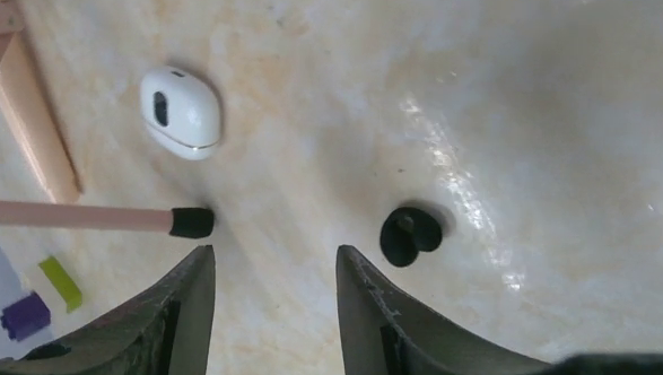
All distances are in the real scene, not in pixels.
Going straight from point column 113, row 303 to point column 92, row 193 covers 15 cm.
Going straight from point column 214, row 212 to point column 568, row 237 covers 20 cm.
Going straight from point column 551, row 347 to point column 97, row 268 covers 44 cm.
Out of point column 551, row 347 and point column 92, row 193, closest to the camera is point column 551, row 347.
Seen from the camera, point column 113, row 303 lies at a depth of 50 cm.
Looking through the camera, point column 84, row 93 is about 35 cm away.
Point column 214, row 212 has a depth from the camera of 30 cm.
